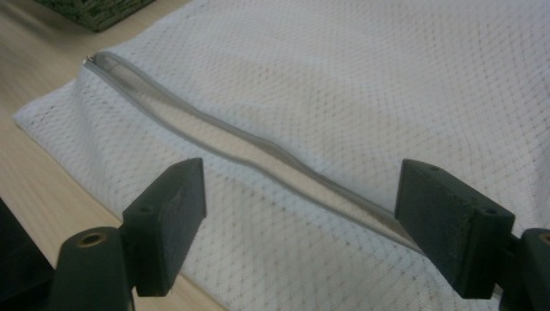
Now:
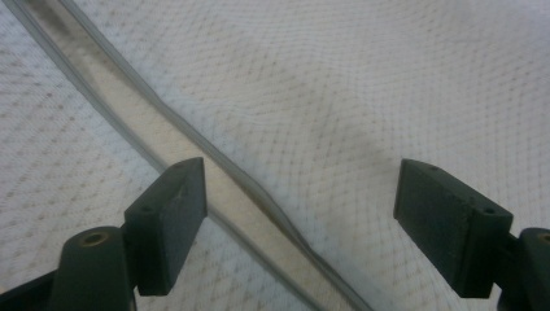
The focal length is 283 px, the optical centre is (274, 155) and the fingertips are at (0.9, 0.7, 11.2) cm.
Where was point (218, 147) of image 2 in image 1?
[240, 127]
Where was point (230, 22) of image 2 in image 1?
[232, 54]
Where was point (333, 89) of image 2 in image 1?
[318, 76]
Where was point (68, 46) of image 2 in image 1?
[136, 95]
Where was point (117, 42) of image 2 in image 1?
[164, 83]
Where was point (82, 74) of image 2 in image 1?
[147, 108]
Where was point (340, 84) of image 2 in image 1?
[323, 73]
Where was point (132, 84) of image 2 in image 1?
[178, 105]
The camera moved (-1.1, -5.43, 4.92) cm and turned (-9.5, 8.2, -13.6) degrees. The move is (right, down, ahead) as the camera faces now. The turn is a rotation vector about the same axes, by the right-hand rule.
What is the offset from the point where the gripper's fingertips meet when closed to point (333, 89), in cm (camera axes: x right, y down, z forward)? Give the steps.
In image 1: (318, 76)
Lens distortion: small
Without the rotation = (318, 76) rotated by (9.5, -8.2, 13.6) degrees = (303, 33)
Shift in y = 33 - 89 = -56 px
Pixels from centre = 33 - 155 = -122 px
Depth = (focal length * move down - pixels from centre * move ahead) / shift = (283 * (-5.43) - (-122) * 4.92) / (-56) = (-1536.69 - (-600.24)) / (-56) = -936.45 / (-56) = 16.7 cm
Right of the camera = (x - centre x) * depth / focal length = (333 - 274) * 16.7 / 283 = 3.5 cm
Down from the camera = (y - centre y) * depth / focal length = (89 - 155) * 16.7 / 283 = -3.9 cm
From the fingertips = (right, down, depth) - fingertips = (3.5, -3.9, 16.7) - (0.9, 0.7, 11.2) = (2.6, -4.6, 5.5) cm
If I closed now, would that point be between the fingertips? no
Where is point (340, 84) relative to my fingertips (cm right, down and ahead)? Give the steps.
In image 1: (323, 73)
Lens distortion: small
Without the rotation = (323, 73) rotated by (9.5, -8.2, 13.6) degrees = (308, 32)
Shift in y = 32 - 84 = -52 px
Pixels from centre = 32 - 155 = -123 px
Depth = (focal length * move down - pixels from centre * move ahead) / shift = (283 * (-5.43) - (-123) * 4.92) / (-52) = (-1536.69 - (-605.16)) / (-52) = -931.53 / (-52) = 17.9 cm
Right of the camera = (x - centre x) * depth / focal length = (340 - 274) * 17.9 / 283 = 4.2 cm
Down from the camera = (y - centre y) * depth / focal length = (84 - 155) * 17.9 / 283 = -4.5 cm
From the fingertips = (right, down, depth) - fingertips = (4.2, -4.5, 17.9) - (0.9, 0.7, 11.2) = (3.3, -5.2, 6.7) cm
If I closed now, would that point be between the fingertips? no
